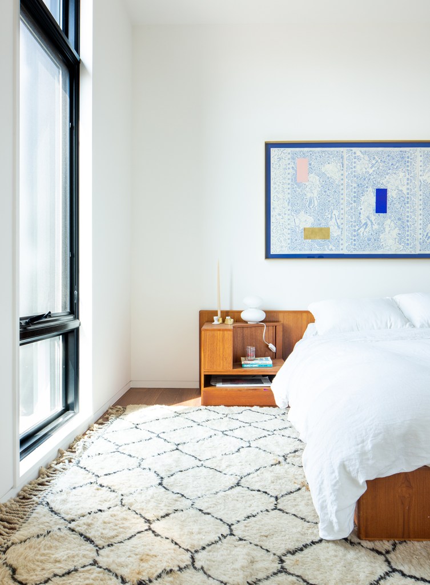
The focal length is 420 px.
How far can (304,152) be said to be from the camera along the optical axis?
350 cm

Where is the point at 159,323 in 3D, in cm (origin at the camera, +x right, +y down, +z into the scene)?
(-47, 26, 359)

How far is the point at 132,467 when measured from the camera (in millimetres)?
2010

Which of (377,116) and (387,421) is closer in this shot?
(387,421)

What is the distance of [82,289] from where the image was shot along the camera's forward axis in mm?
2592

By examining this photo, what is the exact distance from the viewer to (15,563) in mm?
1298

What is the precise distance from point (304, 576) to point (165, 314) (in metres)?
2.51

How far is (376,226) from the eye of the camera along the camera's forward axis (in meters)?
3.50

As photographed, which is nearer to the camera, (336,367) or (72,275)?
(336,367)

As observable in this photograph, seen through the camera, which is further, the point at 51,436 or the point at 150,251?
the point at 150,251

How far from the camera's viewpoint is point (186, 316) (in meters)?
3.58

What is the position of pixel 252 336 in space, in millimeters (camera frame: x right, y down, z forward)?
(302, 350, 3396)

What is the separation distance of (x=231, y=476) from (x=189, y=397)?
4.57 feet

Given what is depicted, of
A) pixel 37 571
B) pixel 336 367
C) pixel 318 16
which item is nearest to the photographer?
pixel 37 571

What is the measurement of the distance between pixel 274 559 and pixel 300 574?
0.10 meters

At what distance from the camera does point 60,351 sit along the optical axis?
8.08 ft

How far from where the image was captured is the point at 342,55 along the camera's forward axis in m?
3.54

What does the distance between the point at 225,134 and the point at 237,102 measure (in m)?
0.29

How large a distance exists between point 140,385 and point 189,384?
1.39 feet

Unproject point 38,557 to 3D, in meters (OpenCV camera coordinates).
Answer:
(-0.55, 0.83, 1.32)

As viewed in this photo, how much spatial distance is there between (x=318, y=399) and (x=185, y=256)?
206cm

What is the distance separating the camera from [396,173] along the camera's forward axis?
137 inches

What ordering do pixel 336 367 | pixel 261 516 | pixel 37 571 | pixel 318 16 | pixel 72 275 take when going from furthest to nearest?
1. pixel 318 16
2. pixel 72 275
3. pixel 336 367
4. pixel 261 516
5. pixel 37 571
